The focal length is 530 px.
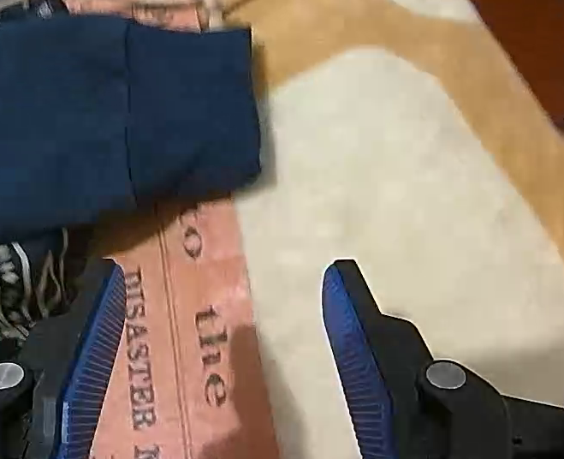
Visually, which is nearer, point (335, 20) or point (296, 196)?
point (296, 196)

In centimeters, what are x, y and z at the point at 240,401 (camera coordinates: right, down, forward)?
(-1.3, 6.1, 18.0)

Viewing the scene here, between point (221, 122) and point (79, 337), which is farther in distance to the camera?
point (221, 122)

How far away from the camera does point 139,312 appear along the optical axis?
20.2 cm

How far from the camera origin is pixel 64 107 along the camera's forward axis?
0.670ft

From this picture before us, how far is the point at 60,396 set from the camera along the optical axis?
75 mm

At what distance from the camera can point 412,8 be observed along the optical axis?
9.71 inches

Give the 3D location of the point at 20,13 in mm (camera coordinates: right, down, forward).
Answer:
(-138, -112, 239)

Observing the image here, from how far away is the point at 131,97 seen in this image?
0.20 metres

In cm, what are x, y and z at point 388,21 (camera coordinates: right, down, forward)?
(5.3, -9.6, 23.4)

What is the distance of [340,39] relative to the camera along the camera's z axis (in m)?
0.23

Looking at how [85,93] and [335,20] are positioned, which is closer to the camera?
[85,93]

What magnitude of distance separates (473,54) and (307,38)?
0.09m

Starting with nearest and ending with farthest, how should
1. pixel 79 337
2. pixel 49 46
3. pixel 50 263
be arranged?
pixel 79 337 < pixel 50 263 < pixel 49 46

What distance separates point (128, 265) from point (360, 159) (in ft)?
0.33

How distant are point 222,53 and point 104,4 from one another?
0.09 m

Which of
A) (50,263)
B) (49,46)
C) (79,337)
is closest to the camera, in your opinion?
(79,337)

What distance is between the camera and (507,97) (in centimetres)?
23.6

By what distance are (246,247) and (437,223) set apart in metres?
0.07

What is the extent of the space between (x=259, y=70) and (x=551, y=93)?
30.06 inches

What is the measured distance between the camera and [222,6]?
0.25m

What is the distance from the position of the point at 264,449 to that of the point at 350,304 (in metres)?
0.09

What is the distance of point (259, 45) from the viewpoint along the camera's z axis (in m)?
0.23
